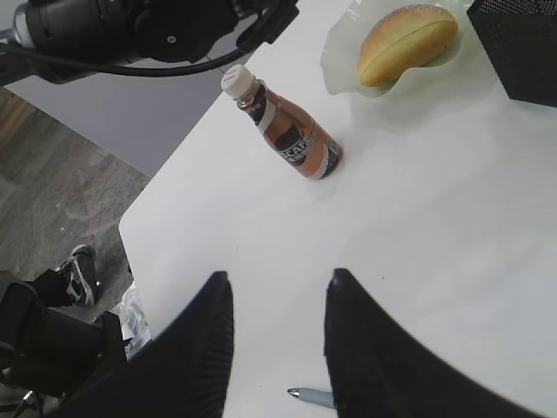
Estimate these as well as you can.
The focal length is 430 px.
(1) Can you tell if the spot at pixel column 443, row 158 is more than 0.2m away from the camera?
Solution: yes
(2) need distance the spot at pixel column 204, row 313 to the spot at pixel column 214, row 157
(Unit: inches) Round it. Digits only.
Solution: 25
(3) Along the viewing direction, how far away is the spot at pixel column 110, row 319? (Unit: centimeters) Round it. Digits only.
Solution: 63
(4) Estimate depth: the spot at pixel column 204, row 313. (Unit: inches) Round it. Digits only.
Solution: 4
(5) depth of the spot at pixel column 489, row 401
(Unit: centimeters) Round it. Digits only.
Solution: 6
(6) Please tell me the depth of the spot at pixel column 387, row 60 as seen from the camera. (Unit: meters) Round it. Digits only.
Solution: 0.48
